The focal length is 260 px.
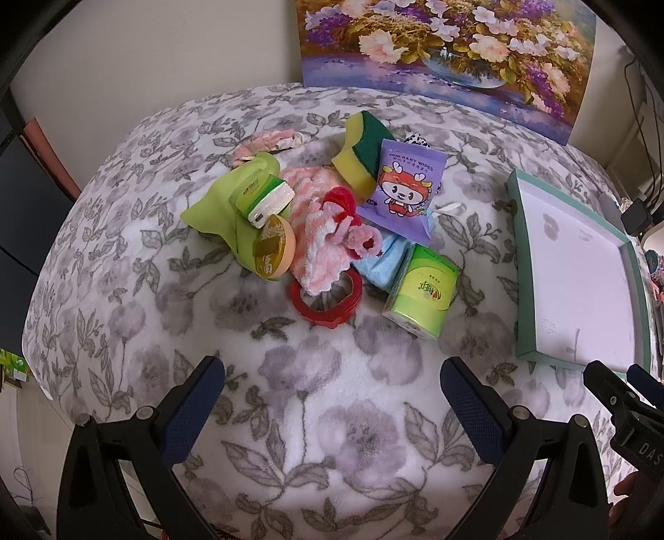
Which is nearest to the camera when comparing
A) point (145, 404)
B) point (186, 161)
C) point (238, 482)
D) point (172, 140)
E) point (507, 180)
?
point (238, 482)

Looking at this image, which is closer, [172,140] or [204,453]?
[204,453]

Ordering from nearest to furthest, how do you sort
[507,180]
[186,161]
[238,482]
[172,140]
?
[238,482], [507,180], [186,161], [172,140]

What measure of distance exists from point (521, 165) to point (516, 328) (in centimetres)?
26.6

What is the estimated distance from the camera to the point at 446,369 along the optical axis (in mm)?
101

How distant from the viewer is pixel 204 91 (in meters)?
0.434

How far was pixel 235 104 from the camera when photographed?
38.9 cm

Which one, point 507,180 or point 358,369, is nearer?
point 358,369

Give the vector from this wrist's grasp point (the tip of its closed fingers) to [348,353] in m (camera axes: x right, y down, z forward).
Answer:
(0.014, 0.018, 0.064)

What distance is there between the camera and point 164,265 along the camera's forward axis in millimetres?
241

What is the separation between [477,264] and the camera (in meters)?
0.219

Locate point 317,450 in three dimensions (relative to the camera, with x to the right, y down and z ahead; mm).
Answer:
(-10, 124, 164)

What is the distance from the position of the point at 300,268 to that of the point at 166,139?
1.473ft

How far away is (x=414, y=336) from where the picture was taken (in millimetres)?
197

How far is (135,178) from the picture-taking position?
32.5cm

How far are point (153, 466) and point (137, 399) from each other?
0.215 metres

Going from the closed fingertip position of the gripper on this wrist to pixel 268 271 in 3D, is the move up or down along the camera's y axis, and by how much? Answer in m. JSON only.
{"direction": "up", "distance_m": 0.046}

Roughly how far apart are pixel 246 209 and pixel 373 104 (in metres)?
0.310

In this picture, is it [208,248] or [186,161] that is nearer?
[208,248]

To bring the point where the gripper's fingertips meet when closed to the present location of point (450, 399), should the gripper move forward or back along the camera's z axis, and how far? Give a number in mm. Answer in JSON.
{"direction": "back", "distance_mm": 36}

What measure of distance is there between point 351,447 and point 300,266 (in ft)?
0.470

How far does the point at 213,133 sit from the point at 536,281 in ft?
1.670

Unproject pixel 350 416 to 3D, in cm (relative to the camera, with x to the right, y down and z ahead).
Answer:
(1.4, 9.8, 17.4)

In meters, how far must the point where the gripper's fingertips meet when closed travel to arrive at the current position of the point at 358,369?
0.069

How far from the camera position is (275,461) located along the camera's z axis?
161mm

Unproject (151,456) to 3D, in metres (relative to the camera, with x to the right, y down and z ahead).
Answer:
(-0.048, 0.046, 0.044)

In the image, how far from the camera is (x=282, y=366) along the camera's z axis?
19.3 centimetres
